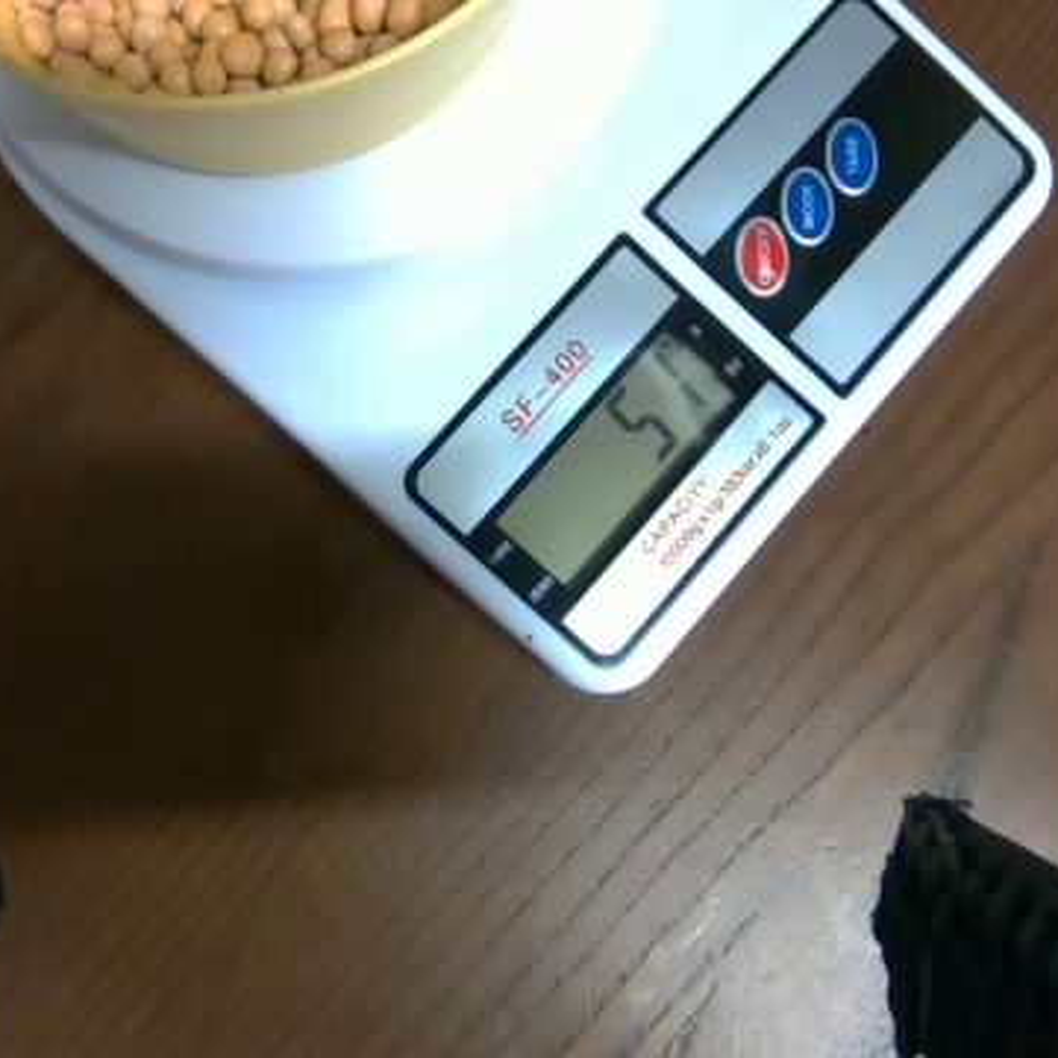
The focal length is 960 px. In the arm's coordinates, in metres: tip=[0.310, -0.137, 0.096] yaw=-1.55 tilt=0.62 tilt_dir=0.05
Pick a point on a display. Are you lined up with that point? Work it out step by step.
Display: pixel (636, 436)
Going straight down, the gripper lands at: (448, 782)
Error right in the image ~ 0.035 m
Error up in the image ~ 0.065 m
Image right, in the arm's axes = (cos(yaw), sin(yaw)) = (cos(-1.55), sin(-1.55)) = (0.021, -1.000)
Image up, in the arm's axes = (-sin(yaw), cos(yaw)) = (1.000, 0.021)
Move = error right * image right + error up * image up = 0.035 * (0.021, -1.000) + 0.065 * (1.000, 0.021) = (0.066, -0.034) m
Target = tip + move = (0.310, -0.137) + (0.066, -0.034) = (0.376, -0.171) m
Distance to move = sqrt(0.066**2 + (-0.034)**2) = 0.074 m
Lined up (within 0.02 m)? 0.074 >= 0.02, so no
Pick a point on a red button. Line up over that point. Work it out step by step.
Red button: pixel (762, 239)
Going straight down, the gripper lands at: (448, 782)
Error right in the image ~ 0.061 m
Error up in the image ~ 0.106 m
Image right, in the arm's axes = (cos(yaw), sin(yaw)) = (cos(-1.55), sin(-1.55)) = (0.021, -1.000)
Image up, in the arm's axes = (-sin(yaw), cos(yaw)) = (1.000, 0.021)
Move = error right * image right + error up * image up = 0.061 * (0.021, -1.000) + 0.106 * (1.000, 0.021) = (0.107, -0.059) m
Target = tip + move = (0.310, -0.137) + (0.107, -0.059) = (0.417, -0.196) m
Distance to move = sqrt(0.107**2 + (-0.059)**2) = 0.122 m
Already lined up (within 0.02 m)? 0.122 >= 0.02, so no
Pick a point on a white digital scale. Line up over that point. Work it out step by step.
White digital scale: pixel (571, 312)
Going straight down, the gripper lands at: (448, 782)
Error right in the image ~ 0.023 m
Error up in the image ~ 0.089 m
Image right, in the arm's axes = (cos(yaw), sin(yaw)) = (cos(-1.55), sin(-1.55)) = (0.021, -1.000)
Image up, in the arm's axes = (-sin(yaw), cos(yaw)) = (1.000, 0.021)
Move = error right * image right + error up * image up = 0.023 * (0.021, -1.000) + 0.089 * (1.000, 0.021) = (0.089, -0.021) m
Target = tip + move = (0.310, -0.137) + (0.089, -0.021) = (0.399, -0.158) m
Distance to move = sqrt(0.089**2 + (-0.021)**2) = 0.091 m
Already lined up (within 0.02 m)? 0.091 >= 0.02, so no
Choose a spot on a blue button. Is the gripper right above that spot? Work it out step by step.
Blue button: pixel (853, 151)
Going straight down, the gripper lands at: (448, 782)
Error right in the image ~ 0.081 m
Error up in the image ~ 0.125 m
Image right, in the arm's axes = (cos(yaw), sin(yaw)) = (cos(-1.55), sin(-1.55)) = (0.021, -1.000)
Image up, in the arm's axes = (-sin(yaw), cos(yaw)) = (1.000, 0.021)
Move = error right * image right + error up * image up = 0.081 * (0.021, -1.000) + 0.125 * (1.000, 0.021) = (0.127, -0.078) m
Target = tip + move = (0.310, -0.137) + (0.127, -0.078) = (0.437, -0.215) m
Distance to move = sqrt(0.127**2 + (-0.078)**2) = 0.149 m
Lined up (within 0.02 m)? 0.149 >= 0.02, so no
